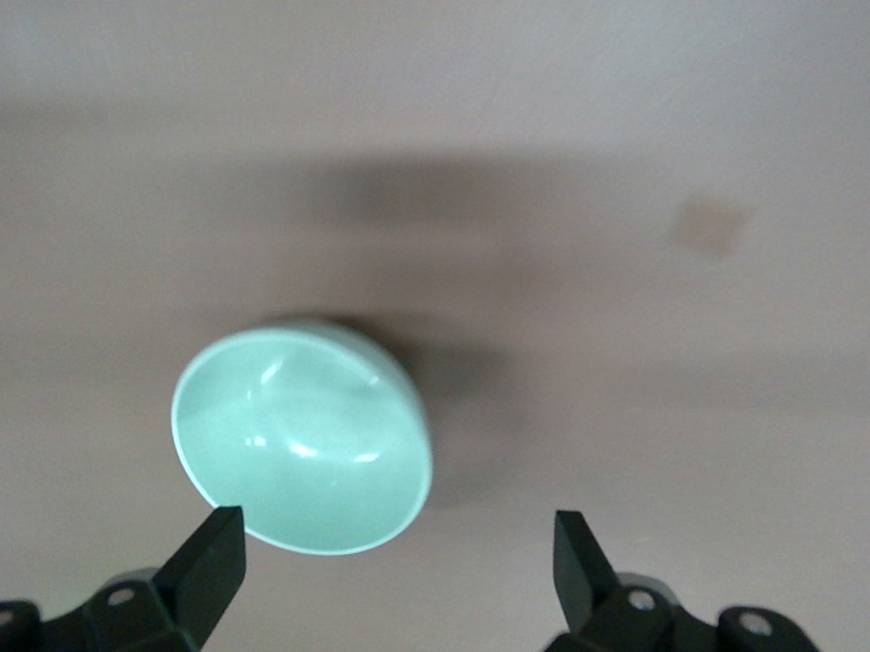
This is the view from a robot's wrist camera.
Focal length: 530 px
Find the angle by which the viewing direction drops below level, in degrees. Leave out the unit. 65
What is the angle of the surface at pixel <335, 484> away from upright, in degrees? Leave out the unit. 42
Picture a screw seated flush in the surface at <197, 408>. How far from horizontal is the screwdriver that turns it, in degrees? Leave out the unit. 23
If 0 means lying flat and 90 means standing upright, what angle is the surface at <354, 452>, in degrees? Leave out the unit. 18
